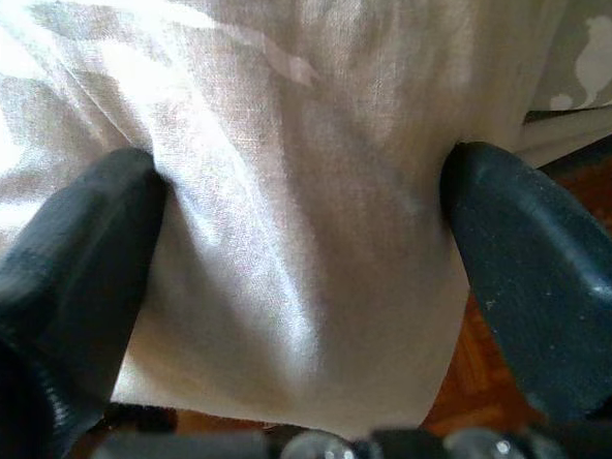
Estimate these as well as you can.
Input: Of pixel (503, 293) and pixel (349, 383), which sits deeper in the scene?
Output: pixel (349, 383)
Input: Checking: how far is pixel (495, 149) from pixel (285, 244)? [centimetres] Roughly is fine.
Output: 4
Input: Is pixel (327, 331) more distant from the camera than 20 cm? Answer yes or no.
Output: no
Input: If I'm looking through this camera, how far away is pixel (495, 149)? [centimetres] Roughly is fine.
Output: 8
